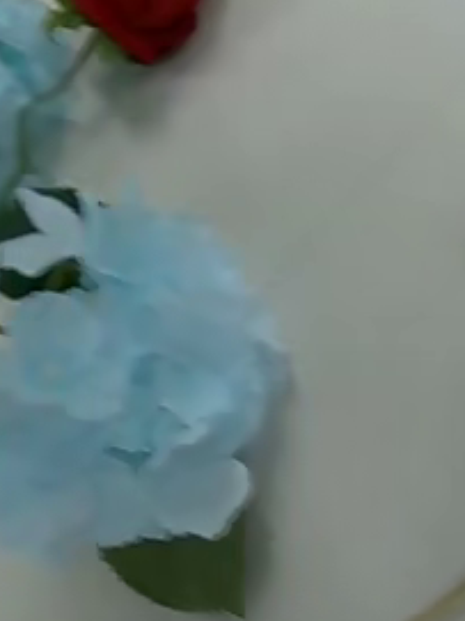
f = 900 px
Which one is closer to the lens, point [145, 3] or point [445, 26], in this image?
Point [445, 26].
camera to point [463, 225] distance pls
34.9 centimetres.
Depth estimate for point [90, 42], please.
54.5 centimetres.
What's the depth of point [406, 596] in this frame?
29.6 centimetres.
